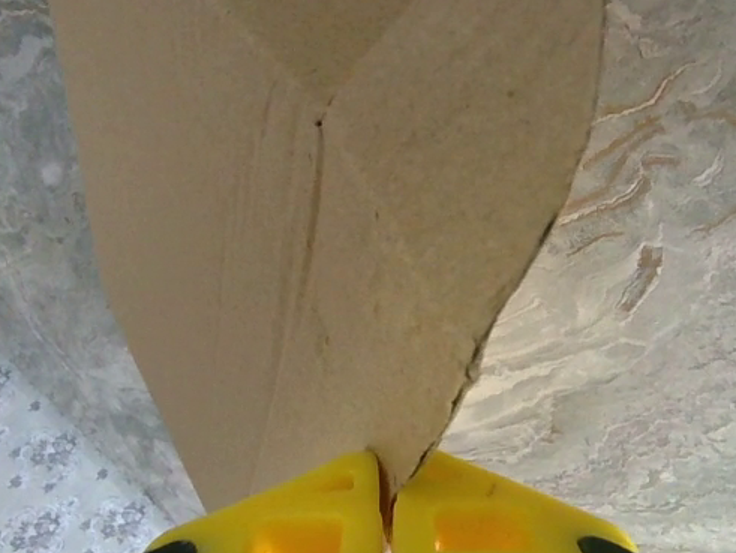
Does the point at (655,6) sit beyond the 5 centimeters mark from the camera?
Yes
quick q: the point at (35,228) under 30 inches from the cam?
Yes
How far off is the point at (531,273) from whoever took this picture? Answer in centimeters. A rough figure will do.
The point at (531,273) sits about 18 centimeters away.
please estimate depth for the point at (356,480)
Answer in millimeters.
The camera is 80 millimeters from the point at (356,480).
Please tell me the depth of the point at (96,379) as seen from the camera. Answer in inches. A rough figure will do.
About 21 inches.
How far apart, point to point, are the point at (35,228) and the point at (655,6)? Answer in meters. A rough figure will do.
Somewhere around 0.41 meters.
